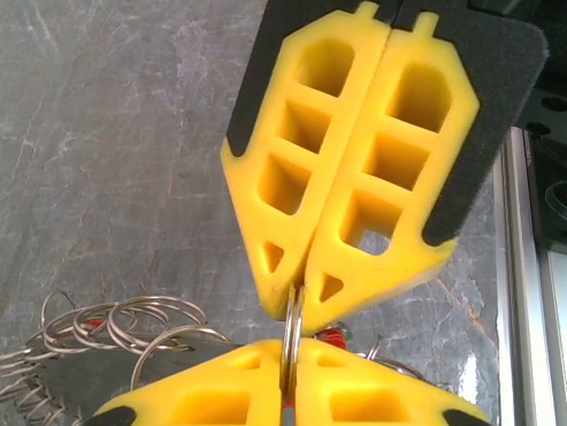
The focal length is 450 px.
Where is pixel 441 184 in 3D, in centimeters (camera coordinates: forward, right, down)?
(8.0, 2.8, -0.5)

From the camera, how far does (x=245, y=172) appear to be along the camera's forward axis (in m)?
0.095

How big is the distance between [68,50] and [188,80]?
0.128 m

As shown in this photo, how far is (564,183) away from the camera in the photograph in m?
0.329

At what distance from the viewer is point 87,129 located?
1.192 ft

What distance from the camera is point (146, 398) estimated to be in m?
0.068

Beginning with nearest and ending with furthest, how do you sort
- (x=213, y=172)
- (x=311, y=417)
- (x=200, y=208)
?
(x=311, y=417) < (x=200, y=208) < (x=213, y=172)

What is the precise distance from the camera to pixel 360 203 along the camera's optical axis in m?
0.091

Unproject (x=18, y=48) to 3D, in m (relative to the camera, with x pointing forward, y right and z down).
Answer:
(0.425, -0.255, -0.158)

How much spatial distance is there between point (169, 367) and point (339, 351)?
17.2cm

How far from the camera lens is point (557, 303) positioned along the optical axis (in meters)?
0.290

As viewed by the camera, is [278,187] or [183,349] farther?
[183,349]

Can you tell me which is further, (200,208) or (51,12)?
(51,12)

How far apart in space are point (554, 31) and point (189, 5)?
462 mm

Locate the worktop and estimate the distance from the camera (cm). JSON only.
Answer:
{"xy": [69, 88], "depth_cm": 39.3}

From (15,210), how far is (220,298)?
0.529ft

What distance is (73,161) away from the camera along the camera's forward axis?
0.342m

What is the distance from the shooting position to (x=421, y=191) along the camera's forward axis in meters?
0.082

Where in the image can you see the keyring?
(291, 329)
